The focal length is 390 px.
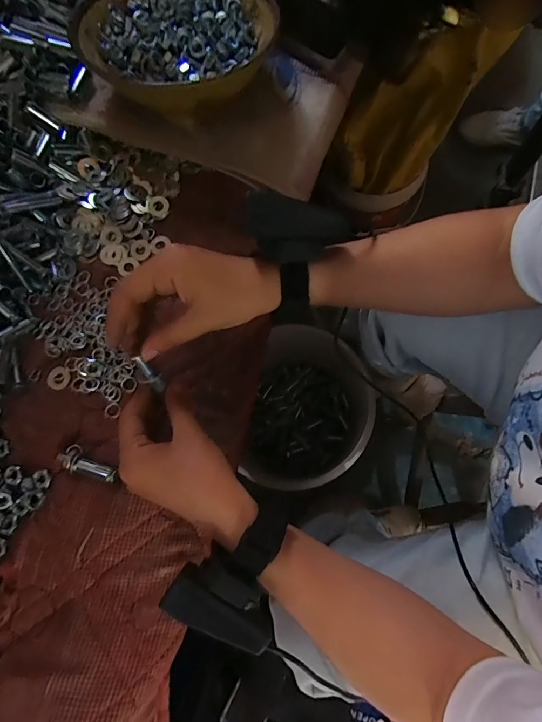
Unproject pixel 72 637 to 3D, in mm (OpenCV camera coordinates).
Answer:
(-156, 219, 300)

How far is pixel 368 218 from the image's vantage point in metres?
0.821

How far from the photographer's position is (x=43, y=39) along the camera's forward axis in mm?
432

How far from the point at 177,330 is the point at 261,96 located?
0.302 meters

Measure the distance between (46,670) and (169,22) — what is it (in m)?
0.595

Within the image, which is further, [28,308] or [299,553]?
[28,308]

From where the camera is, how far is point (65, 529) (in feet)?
1.083

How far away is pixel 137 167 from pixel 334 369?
49.2 cm

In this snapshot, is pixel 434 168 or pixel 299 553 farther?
pixel 434 168

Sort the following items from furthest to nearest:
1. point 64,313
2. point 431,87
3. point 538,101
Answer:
point 538,101, point 431,87, point 64,313

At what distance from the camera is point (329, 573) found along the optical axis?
263 mm

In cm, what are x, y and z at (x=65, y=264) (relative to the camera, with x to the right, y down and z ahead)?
(-20.7, -9.5, 41.0)

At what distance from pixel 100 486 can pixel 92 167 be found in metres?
0.333

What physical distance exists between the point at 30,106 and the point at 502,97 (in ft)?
3.338

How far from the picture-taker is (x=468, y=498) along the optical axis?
0.764m

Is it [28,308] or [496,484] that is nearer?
[496,484]

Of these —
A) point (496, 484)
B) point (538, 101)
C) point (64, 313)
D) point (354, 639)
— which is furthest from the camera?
point (538, 101)

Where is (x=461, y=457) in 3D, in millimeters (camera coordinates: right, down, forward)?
(406, 208, 791)

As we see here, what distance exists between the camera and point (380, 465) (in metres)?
0.806

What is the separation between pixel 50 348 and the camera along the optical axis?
38.5cm

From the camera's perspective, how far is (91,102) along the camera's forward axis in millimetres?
429

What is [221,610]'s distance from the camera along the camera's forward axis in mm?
234

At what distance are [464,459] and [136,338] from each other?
0.748 m
